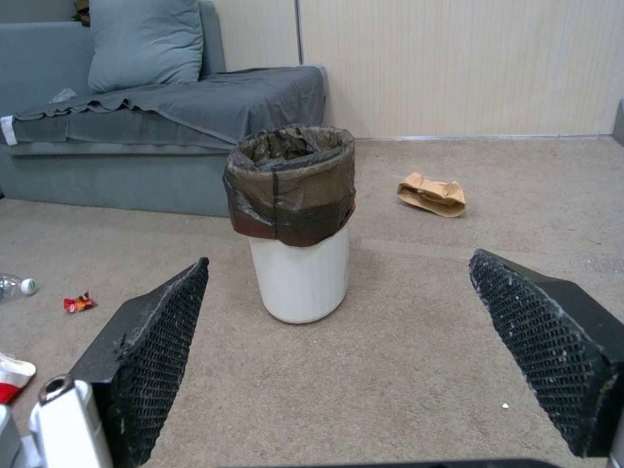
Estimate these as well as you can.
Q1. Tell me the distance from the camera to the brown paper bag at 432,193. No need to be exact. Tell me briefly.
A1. Roughly 38 in.

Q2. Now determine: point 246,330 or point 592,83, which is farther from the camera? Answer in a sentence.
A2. Point 592,83 is deeper.

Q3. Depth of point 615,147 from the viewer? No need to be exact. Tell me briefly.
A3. Roughly 47 in.

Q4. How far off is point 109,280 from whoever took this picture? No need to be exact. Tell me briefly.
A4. Roughly 34 in from the viewpoint.

